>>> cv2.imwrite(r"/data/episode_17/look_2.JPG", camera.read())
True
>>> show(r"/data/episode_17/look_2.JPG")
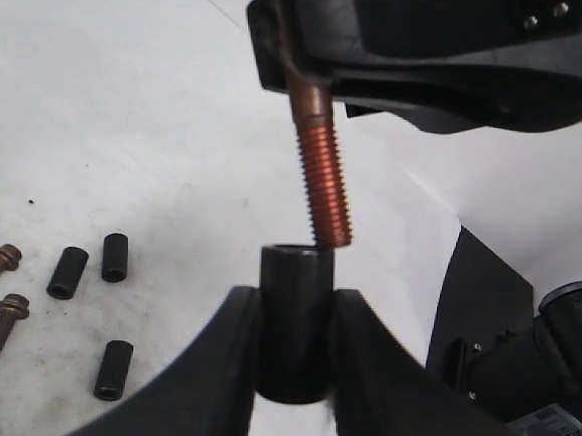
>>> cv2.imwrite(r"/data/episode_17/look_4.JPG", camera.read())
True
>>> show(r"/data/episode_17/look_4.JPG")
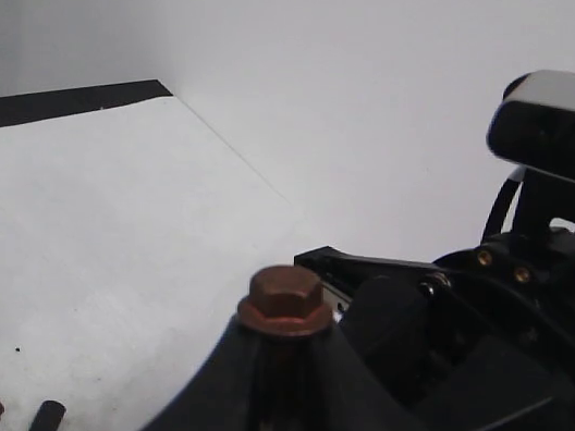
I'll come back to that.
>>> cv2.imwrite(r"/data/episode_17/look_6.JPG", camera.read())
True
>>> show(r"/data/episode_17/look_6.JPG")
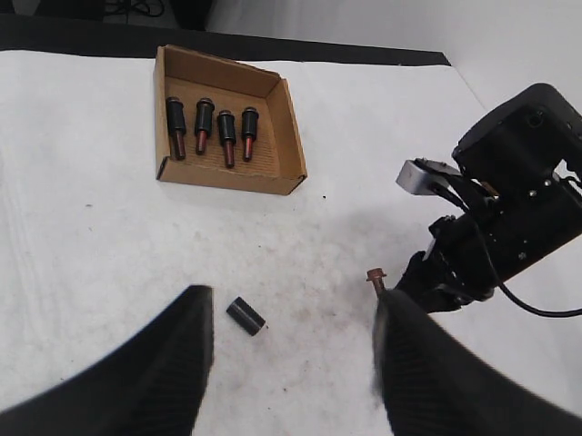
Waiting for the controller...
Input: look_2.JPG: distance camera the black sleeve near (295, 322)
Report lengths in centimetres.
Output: 10.9 centimeters.
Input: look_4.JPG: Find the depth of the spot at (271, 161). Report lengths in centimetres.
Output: 79.7 centimeters.
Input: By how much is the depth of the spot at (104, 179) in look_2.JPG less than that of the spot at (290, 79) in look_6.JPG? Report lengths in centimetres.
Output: 20.1 centimeters.
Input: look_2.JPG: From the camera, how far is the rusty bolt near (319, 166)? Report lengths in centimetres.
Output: 10.7 centimeters.
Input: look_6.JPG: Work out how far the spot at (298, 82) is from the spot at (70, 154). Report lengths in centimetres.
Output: 32.8 centimeters.
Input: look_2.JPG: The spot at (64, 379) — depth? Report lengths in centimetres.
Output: 32.0 centimeters.
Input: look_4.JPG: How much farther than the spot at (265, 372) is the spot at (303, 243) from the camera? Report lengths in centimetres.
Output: 65.4 centimeters.
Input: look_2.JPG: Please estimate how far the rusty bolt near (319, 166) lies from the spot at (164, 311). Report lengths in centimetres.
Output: 30.8 centimeters.
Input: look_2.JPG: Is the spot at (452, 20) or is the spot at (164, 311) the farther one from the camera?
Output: The spot at (164, 311).
